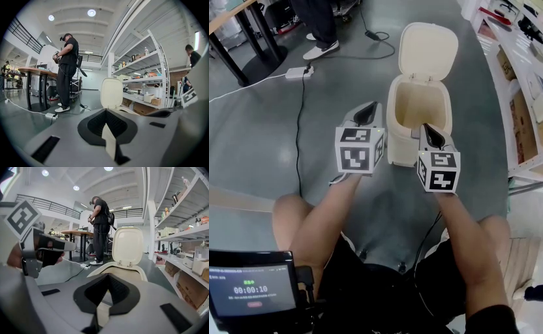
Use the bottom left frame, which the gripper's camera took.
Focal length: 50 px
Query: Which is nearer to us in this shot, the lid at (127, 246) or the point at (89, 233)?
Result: The lid at (127, 246) is nearer.
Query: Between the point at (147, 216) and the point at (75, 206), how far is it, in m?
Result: ~6.63m
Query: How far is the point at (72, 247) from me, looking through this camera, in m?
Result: It's 0.15m away.
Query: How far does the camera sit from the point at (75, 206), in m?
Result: Estimated at 4.48m.
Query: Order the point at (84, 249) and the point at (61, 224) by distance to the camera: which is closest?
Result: Should be the point at (84, 249).
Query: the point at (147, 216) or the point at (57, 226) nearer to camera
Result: The point at (147, 216), it seems.
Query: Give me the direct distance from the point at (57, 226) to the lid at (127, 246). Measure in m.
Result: Straight line: 8.36m.
